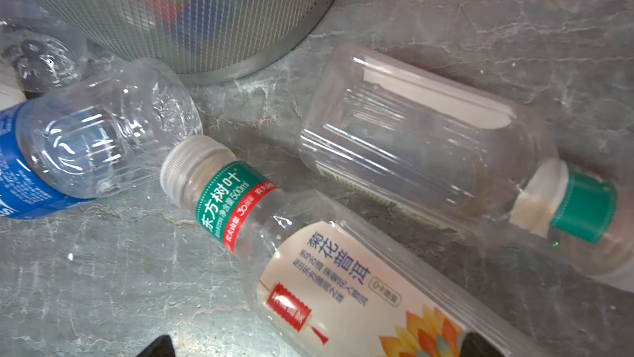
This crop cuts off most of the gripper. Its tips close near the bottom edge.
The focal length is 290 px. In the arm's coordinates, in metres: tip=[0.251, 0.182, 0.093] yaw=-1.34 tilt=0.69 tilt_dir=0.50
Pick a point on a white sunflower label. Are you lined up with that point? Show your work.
White sunflower label: at (380, 333)
Going straight down, the gripper lands at: (320, 336)
Gap right in the picture ≈ 0.022 m
Gap up in the picture ≈ 0.002 m
Picture right, in the arm's axes = (cos(yaw), sin(yaw)) = (cos(-1.34), sin(-1.34)) = (0.229, -0.973)
Picture up, in the arm's axes = (-sin(yaw), cos(yaw)) = (0.973, 0.229)
Move = gap right × picture right + gap up × picture up = 0.022 × (0.229, -0.973) + 0.002 × (0.973, 0.229) = (0.007, -0.021) m
Goal = tip + move = (0.251, 0.182) + (0.007, -0.021) = (0.258, 0.161) m
Distance to move = √(0.007² + (-0.021)²) = 0.022 m
Lined up (within 0.02 m)? 0.022 ≥ 0.02, so no
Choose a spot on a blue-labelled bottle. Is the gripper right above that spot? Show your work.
Blue-labelled bottle: at (85, 141)
Going straight down, the gripper lands at: (320, 336)
Gap right in the picture ≈ -0.126 m
Gap up in the picture ≈ 0.083 m
Picture right, in the arm's axes = (cos(yaw), sin(yaw)) = (cos(-1.34), sin(-1.34)) = (0.229, -0.973)
Picture up, in the arm's axes = (-sin(yaw), cos(yaw)) = (0.973, 0.229)
Move = gap right × picture right + gap up × picture up = -0.126 × (0.229, -0.973) + 0.083 × (0.973, 0.229) = (0.052, 0.142) m
Goal = tip + move = (0.251, 0.182) + (0.052, 0.142) = (0.303, 0.324) m
Distance to move = √(0.052² + 0.142²) = 0.151 m
Lined up (within 0.02 m)? 0.151 ≥ 0.02, so no
